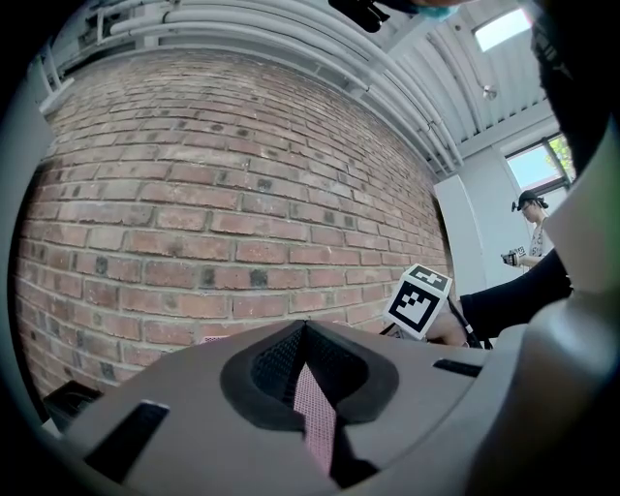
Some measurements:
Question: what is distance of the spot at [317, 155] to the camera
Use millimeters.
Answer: The camera is 467 millimeters from the spot at [317, 155].

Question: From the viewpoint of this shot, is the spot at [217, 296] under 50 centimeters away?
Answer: Yes.

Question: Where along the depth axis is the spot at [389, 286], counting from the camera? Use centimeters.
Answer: It's 51 centimeters away.

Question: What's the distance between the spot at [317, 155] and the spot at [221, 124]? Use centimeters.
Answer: roughly 33 centimeters

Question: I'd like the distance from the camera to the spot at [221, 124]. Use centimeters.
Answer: That's 32 centimeters.

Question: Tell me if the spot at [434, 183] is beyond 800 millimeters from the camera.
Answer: Yes.

